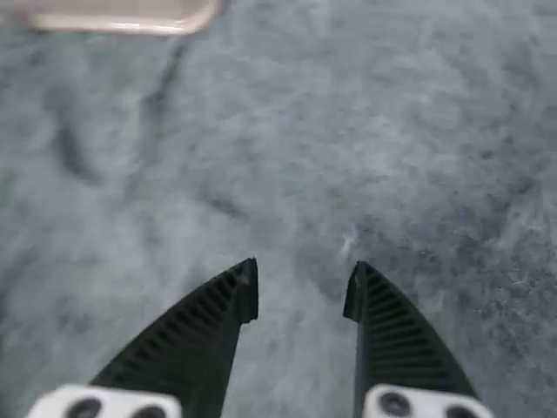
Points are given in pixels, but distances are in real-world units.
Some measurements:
Report the point-to-point distance between point (218, 298) and point (372, 15). Roughly is fine. Write numbers in words. Six inches
What's the length of the vector from point (346, 58) to point (464, 26)? Roughly is fine. Write numbers in words. Two inches
Has point (372, 15) got more than 10 inches of space between it and the camera? No
